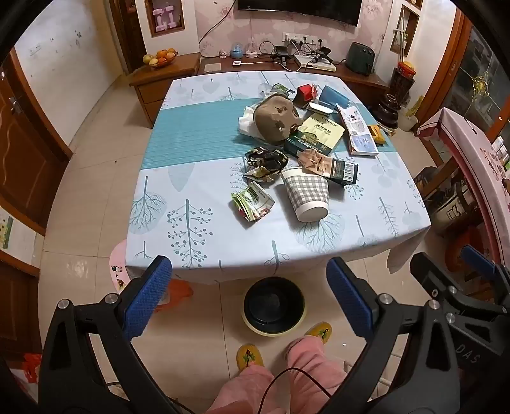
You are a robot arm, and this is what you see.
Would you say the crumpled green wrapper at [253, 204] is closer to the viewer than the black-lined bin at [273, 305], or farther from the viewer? closer
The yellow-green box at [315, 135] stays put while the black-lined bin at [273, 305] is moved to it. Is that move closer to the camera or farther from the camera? closer
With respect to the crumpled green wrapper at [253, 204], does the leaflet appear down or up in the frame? up
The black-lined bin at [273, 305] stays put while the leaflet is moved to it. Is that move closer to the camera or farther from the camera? farther
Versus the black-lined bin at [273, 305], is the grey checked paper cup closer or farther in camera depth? closer
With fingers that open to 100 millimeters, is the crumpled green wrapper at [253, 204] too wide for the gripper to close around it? no
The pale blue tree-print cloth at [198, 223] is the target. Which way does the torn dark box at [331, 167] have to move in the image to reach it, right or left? left
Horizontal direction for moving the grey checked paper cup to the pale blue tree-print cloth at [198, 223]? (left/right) left
